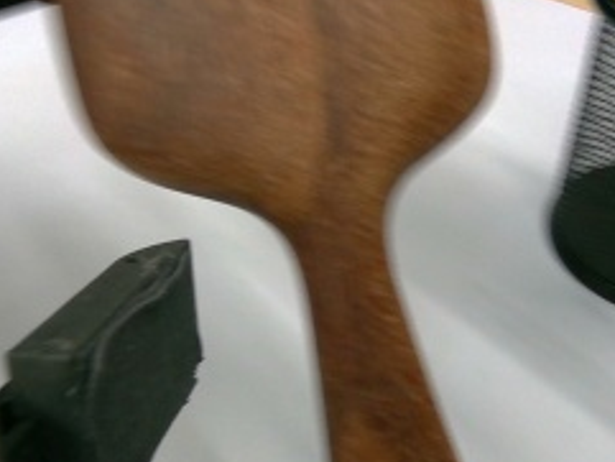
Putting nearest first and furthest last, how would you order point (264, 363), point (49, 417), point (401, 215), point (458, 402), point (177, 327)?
point (49, 417), point (177, 327), point (458, 402), point (264, 363), point (401, 215)

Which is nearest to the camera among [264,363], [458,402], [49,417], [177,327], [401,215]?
[49,417]

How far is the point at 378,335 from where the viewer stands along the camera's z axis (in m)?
0.095

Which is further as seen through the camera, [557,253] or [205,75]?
[557,253]

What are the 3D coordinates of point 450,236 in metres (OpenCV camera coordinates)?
(0.058, 0.002, 0.220)

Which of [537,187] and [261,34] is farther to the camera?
[537,187]

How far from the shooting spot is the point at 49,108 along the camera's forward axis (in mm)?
326

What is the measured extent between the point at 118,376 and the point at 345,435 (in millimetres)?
41

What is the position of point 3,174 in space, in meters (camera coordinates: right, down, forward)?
(-0.145, -0.027, 0.284)

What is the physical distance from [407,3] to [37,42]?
35.8cm

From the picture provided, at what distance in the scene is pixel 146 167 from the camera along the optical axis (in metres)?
0.107

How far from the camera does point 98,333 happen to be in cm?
6.8

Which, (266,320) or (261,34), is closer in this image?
(261,34)

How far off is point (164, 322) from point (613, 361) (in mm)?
152

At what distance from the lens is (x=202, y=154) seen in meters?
0.105

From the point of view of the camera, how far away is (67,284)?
0.227 m

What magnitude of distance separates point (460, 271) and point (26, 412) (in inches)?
6.56

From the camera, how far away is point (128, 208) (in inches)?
10.10

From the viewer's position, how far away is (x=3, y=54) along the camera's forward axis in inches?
14.98

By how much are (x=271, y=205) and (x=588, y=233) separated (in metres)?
0.136

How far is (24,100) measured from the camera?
335 mm

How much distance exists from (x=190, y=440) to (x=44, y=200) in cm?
14.8

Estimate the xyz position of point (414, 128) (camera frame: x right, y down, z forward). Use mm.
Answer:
(20, -19, 104)
